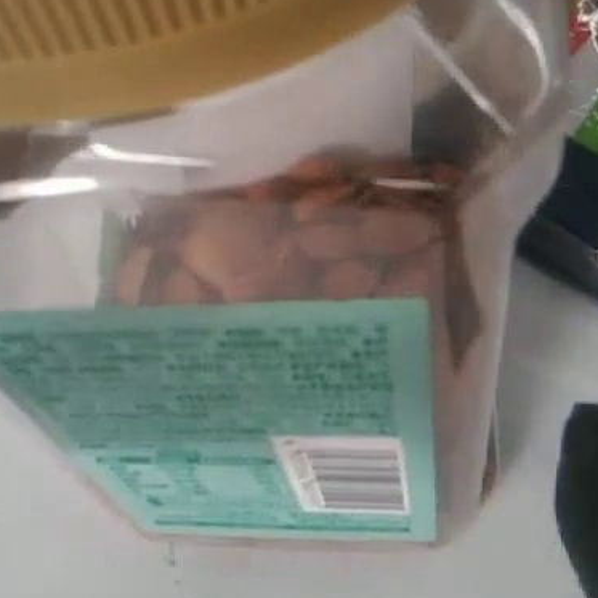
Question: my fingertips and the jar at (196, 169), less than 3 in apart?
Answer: yes

